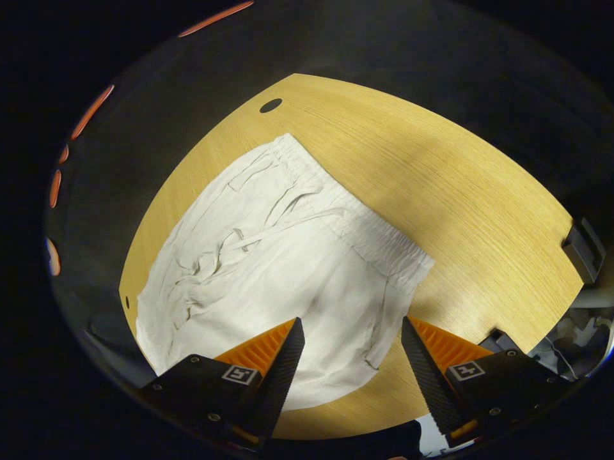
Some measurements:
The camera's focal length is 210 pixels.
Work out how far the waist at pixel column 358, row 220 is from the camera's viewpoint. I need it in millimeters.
That's 204 mm.
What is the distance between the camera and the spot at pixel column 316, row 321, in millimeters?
Estimated at 189 mm.
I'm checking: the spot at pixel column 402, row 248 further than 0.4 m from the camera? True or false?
false
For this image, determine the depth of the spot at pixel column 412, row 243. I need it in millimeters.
179 mm from the camera.
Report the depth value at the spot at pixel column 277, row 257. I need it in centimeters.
22.6 cm, roughly.
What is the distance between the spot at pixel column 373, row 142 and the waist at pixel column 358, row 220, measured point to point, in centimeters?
They're about 12.6 cm apart.
